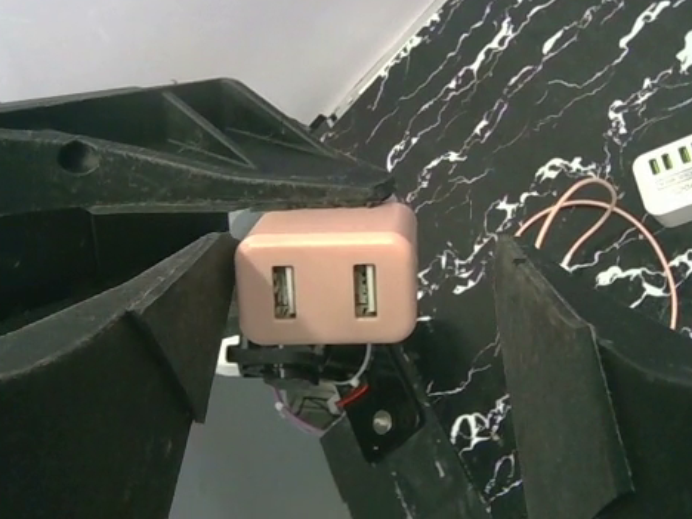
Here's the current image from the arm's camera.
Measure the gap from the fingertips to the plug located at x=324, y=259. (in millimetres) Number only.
12

